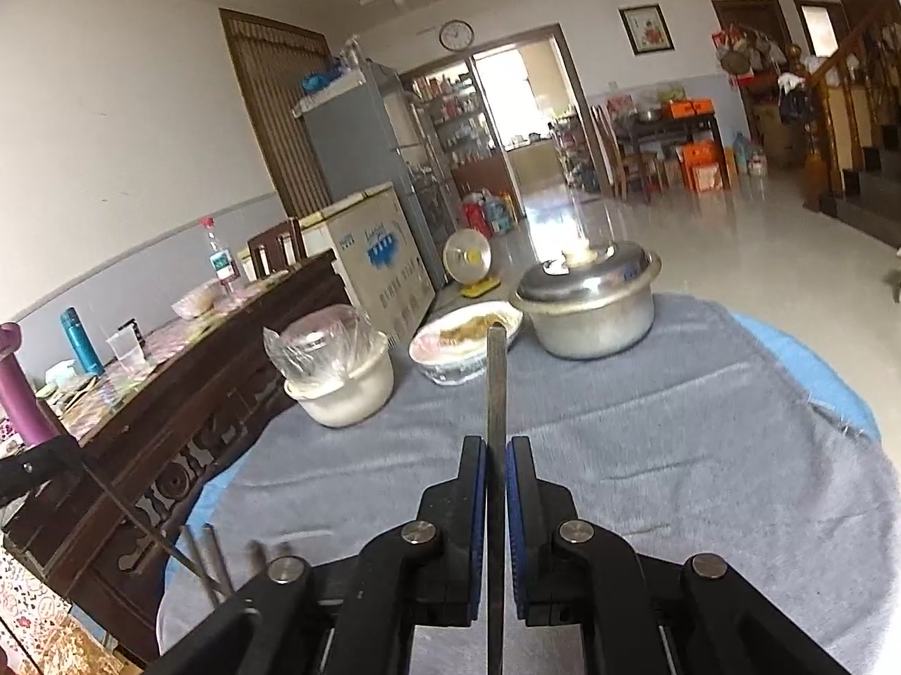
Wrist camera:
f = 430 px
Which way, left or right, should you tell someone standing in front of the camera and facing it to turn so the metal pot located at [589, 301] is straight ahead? left
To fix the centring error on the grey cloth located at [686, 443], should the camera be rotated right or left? right
